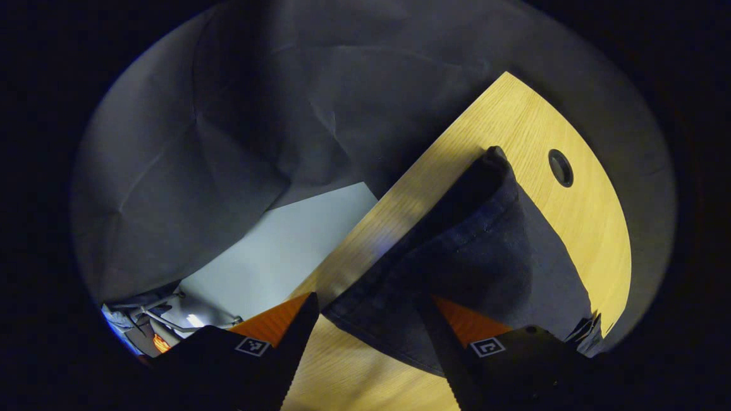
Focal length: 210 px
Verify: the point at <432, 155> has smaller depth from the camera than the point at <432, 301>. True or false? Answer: False
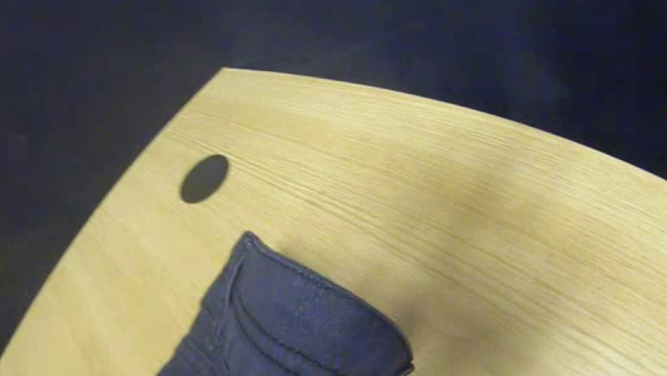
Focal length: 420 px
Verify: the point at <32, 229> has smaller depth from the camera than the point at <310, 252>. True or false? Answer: False
